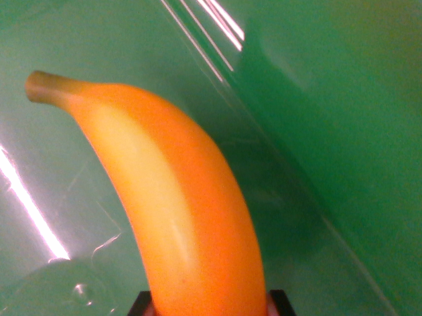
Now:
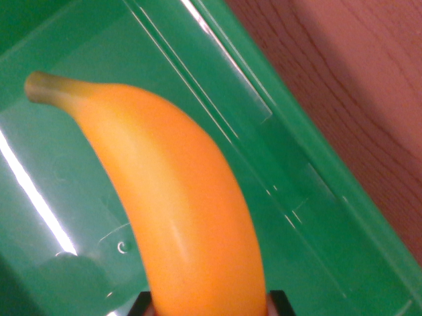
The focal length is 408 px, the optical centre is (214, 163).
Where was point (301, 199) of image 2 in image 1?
[372, 220]
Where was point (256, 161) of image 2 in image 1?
[297, 158]
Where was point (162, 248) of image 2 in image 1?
moved
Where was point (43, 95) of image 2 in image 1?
moved
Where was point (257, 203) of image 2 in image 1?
[299, 226]
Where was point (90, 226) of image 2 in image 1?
[27, 262]
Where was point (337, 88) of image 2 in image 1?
out of view
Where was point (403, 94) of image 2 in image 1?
out of view
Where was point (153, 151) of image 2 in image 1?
moved
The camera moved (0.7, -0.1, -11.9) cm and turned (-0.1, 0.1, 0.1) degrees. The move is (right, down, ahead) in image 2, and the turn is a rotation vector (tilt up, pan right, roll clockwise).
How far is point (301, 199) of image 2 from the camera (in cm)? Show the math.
In image 1: (372, 220)
Lens distortion: small
With the camera's turn undone = (372, 220) rotated by (0.1, -0.1, -0.1) degrees = (371, 219)
Parallax in x = 371 − 301 = 70 px
Pixels from centre = 371 − 214 = 157 px
Depth = (focal length × move right − pixels from centre × move ahead) ÷ parallax = (408 × 0.7 − 157 × (-11.9)) ÷ 70 = (285.6 − (-1868.3)) ÷ 70 = 2153.9 ÷ 70 = 30.8 cm
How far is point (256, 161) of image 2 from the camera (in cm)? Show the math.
In image 1: (297, 158)
Lens distortion: small
With the camera's turn undone = (297, 158) rotated by (0.1, -0.1, -0.1) degrees = (296, 157)
Parallax in x = 296 − 256 = 40 px
Pixels from centre = 296 − 214 = 82 px
Depth = (focal length × move right − pixels from centre × move ahead) ÷ parallax = (408 × 0.7 − 82 × (-11.9)) ÷ 40 = (285.6 − (-975.8)) ÷ 40 = 1261.4 ÷ 40 = 31.5 cm
